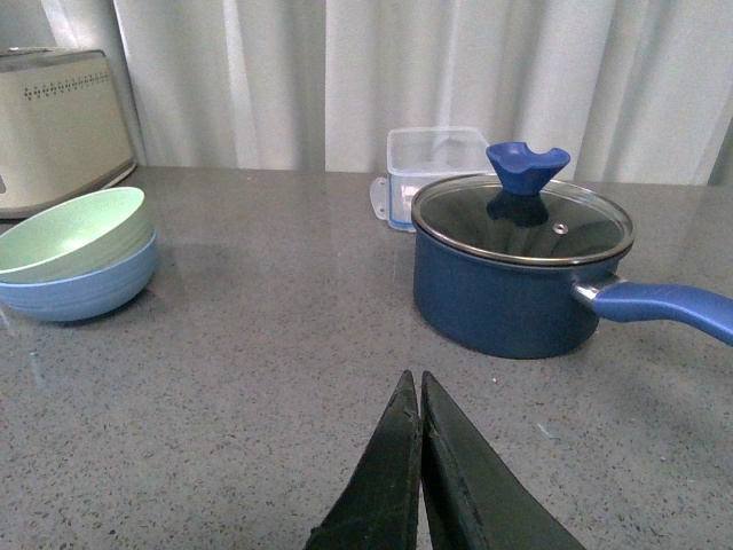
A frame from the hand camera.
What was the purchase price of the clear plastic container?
The photo cannot show its price.
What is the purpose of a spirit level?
A spirit level indicates whether a surface is perfectly horizontal or vertical.
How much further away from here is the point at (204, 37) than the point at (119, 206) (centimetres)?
23.8
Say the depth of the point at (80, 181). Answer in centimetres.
60.8
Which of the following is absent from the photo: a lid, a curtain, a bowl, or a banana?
Banana.
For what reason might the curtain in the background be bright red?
The curtain is white, not red.
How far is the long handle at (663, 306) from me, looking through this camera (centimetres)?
25.2
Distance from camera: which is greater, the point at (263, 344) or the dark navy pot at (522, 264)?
point at (263, 344)
